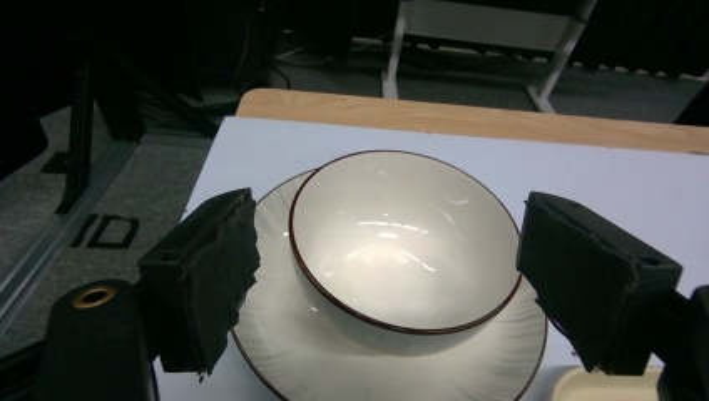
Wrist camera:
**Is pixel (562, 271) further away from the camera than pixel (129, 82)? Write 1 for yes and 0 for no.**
0

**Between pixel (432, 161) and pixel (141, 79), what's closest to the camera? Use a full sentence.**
Of pixel (141, 79) and pixel (432, 161), the one nearer the lens is pixel (432, 161).

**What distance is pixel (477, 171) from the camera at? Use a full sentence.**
Looking through the camera, pixel (477, 171) is about 326 mm away.

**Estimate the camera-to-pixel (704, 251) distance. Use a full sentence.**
Pixel (704, 251) appears at a camera distance of 286 mm.

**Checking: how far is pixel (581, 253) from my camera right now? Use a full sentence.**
The camera is separated from pixel (581, 253) by 77 mm.

